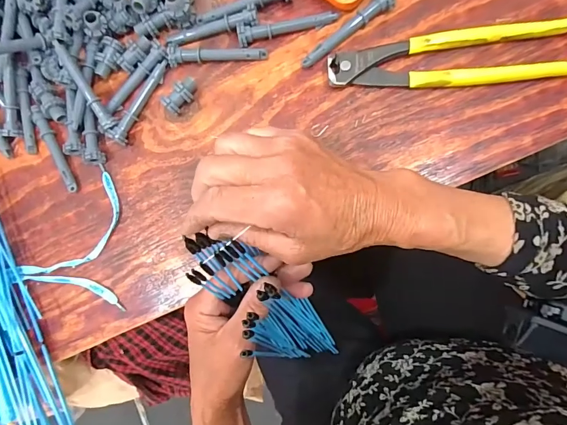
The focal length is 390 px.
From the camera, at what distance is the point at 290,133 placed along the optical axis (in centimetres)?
26.5

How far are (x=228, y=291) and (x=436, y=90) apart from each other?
25.3 cm

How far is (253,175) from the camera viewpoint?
246mm

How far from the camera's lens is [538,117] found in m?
0.345

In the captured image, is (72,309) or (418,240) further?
(72,309)

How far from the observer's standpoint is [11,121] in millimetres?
396

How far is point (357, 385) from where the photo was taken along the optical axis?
1.528 ft

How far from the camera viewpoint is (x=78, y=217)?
388 millimetres

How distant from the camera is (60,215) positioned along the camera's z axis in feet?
1.287

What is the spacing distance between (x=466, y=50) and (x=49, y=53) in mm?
403

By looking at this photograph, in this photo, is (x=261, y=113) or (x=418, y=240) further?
(x=261, y=113)

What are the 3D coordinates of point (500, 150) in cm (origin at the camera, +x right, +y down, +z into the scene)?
(18.6, -5.4, 34.8)

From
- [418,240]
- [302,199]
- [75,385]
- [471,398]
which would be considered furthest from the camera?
[75,385]

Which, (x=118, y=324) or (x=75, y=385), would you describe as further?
(x=75, y=385)

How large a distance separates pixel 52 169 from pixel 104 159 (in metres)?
0.070

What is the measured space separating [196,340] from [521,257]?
0.245 m

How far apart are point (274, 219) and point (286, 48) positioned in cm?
21.7

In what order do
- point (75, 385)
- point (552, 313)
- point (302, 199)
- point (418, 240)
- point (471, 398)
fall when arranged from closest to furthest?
point (302, 199) → point (418, 240) → point (552, 313) → point (471, 398) → point (75, 385)

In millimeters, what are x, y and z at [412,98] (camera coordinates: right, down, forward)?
(115, -102, 359)

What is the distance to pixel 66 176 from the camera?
0.386 meters

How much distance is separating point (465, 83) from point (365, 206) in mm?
172

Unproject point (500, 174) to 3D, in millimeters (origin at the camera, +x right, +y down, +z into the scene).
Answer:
(565, -98, 1053)

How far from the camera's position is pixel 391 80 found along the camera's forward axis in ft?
1.178
